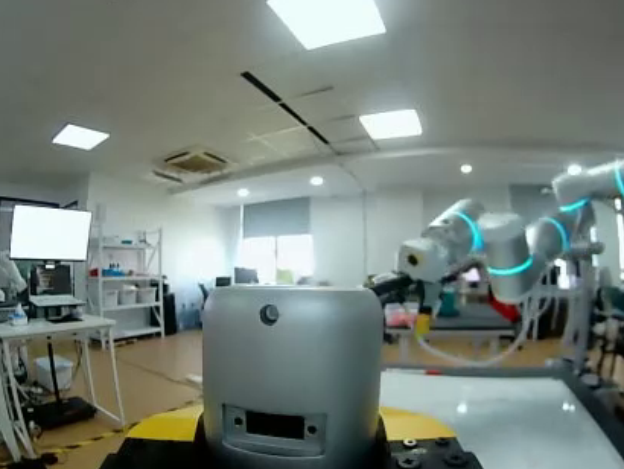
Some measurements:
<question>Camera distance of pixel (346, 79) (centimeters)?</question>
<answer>Approx. 255.3 centimeters.</answer>
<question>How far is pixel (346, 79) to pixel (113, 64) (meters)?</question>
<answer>Approx. 1.923 meters.</answer>
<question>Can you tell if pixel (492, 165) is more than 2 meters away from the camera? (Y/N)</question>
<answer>Y.</answer>
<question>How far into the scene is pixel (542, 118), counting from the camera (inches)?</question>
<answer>Approx. 104.8 inches.</answer>
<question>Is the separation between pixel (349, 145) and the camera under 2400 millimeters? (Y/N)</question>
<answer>N.</answer>
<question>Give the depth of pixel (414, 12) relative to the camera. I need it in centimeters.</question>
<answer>Approx. 168.2 centimeters.</answer>
